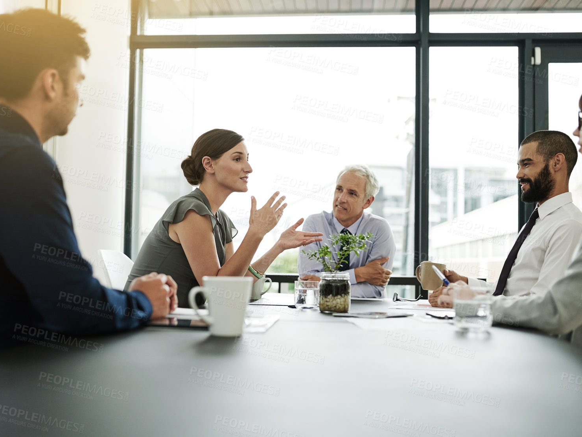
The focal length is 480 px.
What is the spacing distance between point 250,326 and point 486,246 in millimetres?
3206

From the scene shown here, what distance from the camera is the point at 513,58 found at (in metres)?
3.90

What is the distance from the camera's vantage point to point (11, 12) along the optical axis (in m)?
1.13

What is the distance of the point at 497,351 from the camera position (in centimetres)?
89

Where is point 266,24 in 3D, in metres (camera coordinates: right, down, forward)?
(-0.21, -1.61, 4.02)

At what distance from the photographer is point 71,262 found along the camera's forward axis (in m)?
0.91

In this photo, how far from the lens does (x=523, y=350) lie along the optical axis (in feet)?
2.98

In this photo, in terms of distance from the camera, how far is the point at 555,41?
3.87 m

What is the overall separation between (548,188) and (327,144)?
1908 mm

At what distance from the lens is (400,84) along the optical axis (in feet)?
13.0

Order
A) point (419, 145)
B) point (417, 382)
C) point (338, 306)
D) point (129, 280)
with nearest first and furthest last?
point (417, 382)
point (338, 306)
point (129, 280)
point (419, 145)

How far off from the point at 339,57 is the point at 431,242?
170 centimetres

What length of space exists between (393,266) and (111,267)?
2.20 m

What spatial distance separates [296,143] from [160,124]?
3.96 ft

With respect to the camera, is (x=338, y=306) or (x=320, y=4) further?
(x=320, y=4)

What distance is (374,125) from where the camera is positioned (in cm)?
394

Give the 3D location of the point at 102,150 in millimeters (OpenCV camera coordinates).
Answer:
(-1517, -541, 3856)

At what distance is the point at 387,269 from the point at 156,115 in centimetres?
255

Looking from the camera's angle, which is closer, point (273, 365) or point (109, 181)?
point (273, 365)

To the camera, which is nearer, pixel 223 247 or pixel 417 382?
pixel 417 382

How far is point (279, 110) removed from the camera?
13.4ft

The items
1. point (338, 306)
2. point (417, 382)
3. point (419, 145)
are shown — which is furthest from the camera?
point (419, 145)

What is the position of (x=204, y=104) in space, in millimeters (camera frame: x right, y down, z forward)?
(-741, -980, 4129)
